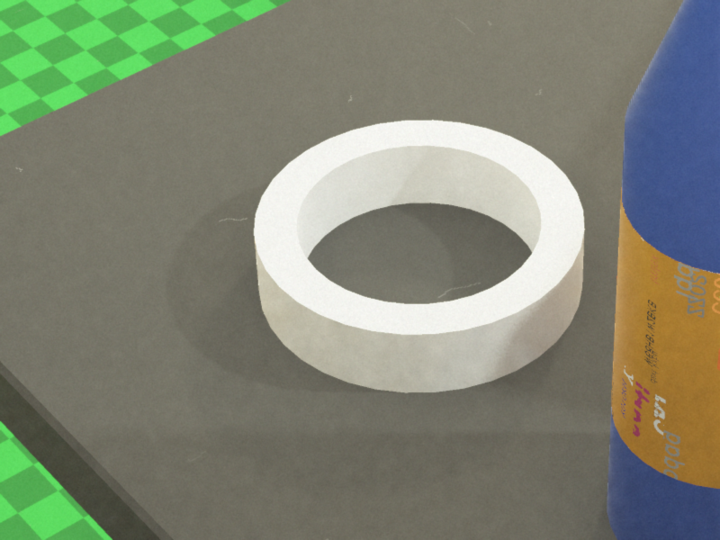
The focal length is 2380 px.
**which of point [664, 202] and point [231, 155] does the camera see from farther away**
point [231, 155]

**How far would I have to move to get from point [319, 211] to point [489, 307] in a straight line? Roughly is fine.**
approximately 81 mm

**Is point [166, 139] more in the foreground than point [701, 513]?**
no

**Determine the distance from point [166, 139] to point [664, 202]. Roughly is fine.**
approximately 277 mm

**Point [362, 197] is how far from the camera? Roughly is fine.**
approximately 776 mm

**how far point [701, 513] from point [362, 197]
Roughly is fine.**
approximately 188 mm

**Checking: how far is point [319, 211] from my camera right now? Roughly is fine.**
approximately 763 mm

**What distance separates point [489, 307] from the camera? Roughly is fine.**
approximately 709 mm

